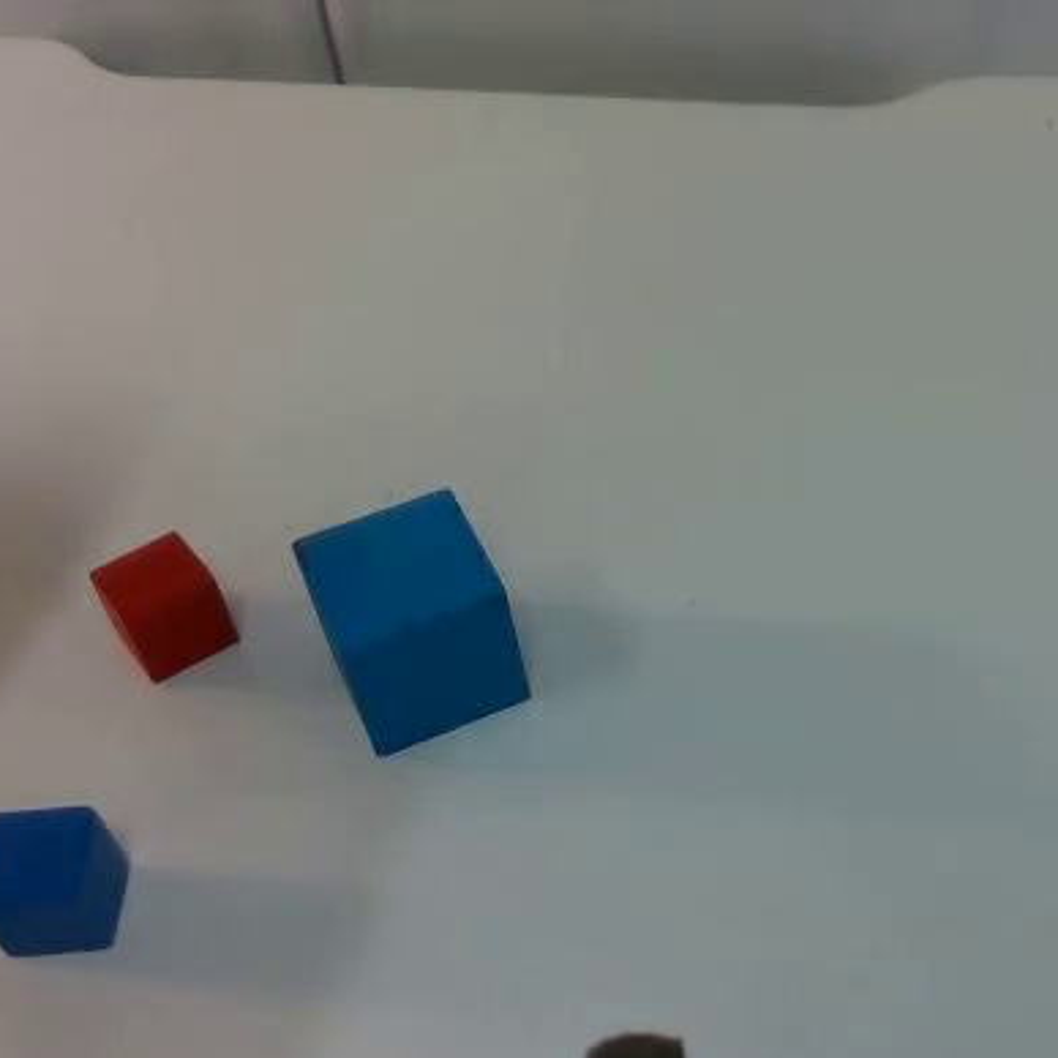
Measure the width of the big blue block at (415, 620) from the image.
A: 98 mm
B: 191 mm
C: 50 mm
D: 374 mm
C
